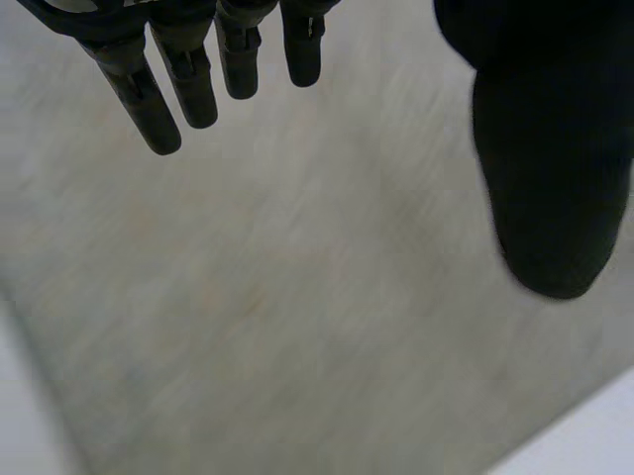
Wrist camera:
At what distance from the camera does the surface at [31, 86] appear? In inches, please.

23.4 inches

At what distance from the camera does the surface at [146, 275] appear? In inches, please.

22.6 inches

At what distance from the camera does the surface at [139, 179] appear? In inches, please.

23.4 inches

